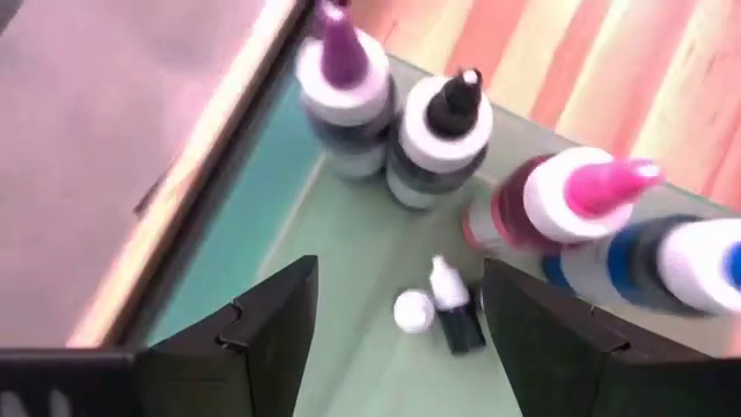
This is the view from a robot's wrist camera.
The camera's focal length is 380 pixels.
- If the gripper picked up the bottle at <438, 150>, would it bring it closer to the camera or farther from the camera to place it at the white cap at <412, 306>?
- farther
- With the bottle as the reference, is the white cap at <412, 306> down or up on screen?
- down
